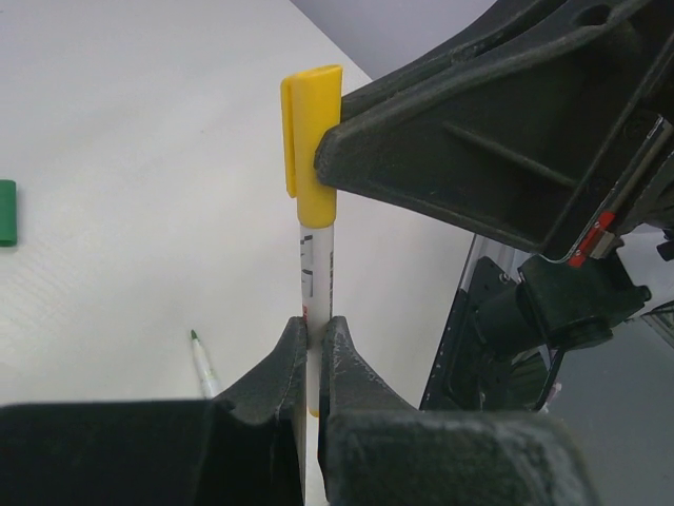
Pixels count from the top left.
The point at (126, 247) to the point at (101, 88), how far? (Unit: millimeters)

143mm

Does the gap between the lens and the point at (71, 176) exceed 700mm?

no

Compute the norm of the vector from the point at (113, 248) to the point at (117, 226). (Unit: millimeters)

17mm

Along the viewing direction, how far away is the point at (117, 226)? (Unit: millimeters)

280mm

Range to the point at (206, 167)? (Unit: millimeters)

345mm

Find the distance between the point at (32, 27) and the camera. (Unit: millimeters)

313mm

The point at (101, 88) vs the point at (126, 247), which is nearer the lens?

the point at (126, 247)

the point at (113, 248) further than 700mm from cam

no

